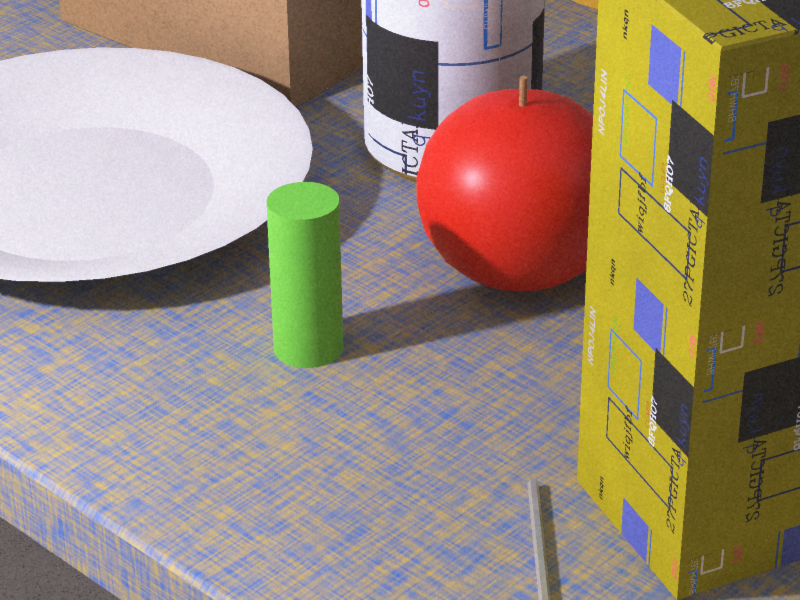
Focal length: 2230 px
depth of the cylinder at pixel (305, 274)
(in inches)

About 27.6 inches

what depth is point (237, 521) at
(in inches)

About 25.9 inches

Say the depth of point (645, 471). (in inches)

About 24.6 inches

Find which of point (643, 443) and point (584, 214) lies farther from the camera.

Point (584, 214)

